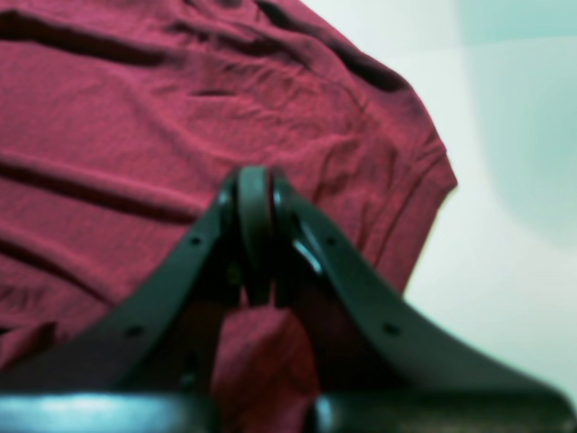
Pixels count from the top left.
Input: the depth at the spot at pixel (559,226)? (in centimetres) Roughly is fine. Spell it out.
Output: Twenty centimetres
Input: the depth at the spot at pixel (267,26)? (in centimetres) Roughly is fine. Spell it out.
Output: Twenty-four centimetres
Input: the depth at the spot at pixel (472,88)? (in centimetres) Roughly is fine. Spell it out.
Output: Twenty-four centimetres
